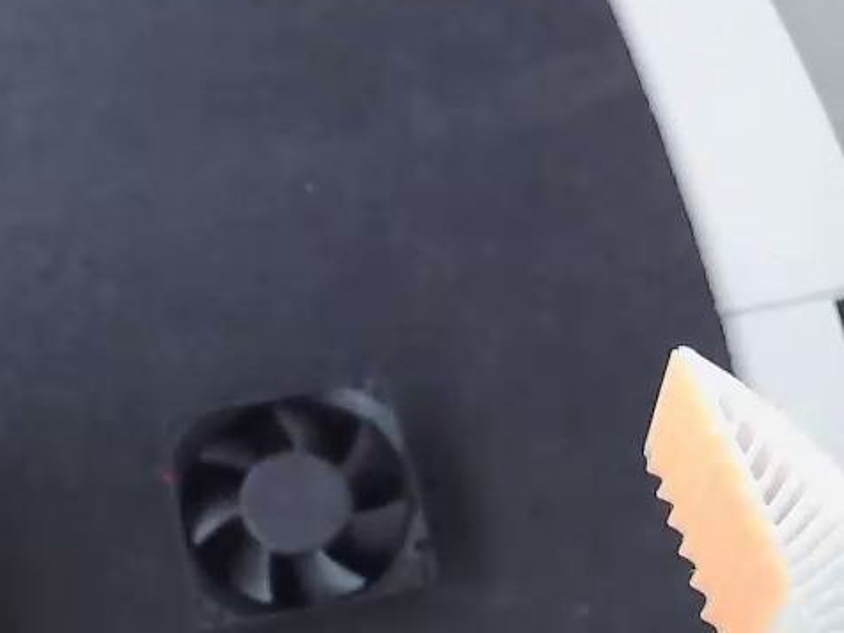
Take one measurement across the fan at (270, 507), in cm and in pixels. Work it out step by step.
Real size ≈ 9.0 cm
Opposite edges: (185, 526), (409, 478)
Size in the image = √((409 - 185)² + (526 - 478)²) = 229 px
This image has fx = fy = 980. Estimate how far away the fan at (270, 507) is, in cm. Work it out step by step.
Distance from the camera = focal length × real size / size in the image = 980 × 9.0 / 229 = 38.5 cm
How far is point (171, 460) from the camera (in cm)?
40.7
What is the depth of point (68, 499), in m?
0.398
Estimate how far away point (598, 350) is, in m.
0.428
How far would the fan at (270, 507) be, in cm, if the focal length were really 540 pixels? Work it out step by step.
Distance from the camera = focal length × real size / size in the image = 540 × 9.0 / 229 = 21.2 cm
